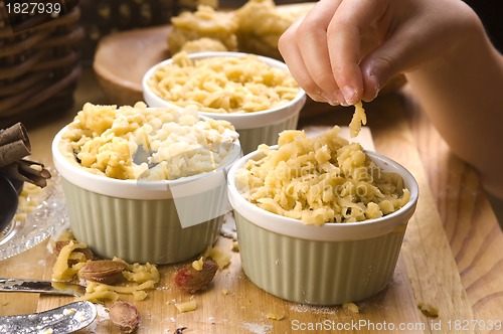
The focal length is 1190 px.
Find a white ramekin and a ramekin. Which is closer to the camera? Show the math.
White ramekin: at (248, 121), depth ~ 68.7 cm
Ramekin: at (320, 247), depth ~ 57.4 cm
Compare the depths: 57.4 < 68.7
Answer: ramekin
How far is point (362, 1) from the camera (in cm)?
59.6
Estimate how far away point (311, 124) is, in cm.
79.0
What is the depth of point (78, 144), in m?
0.627
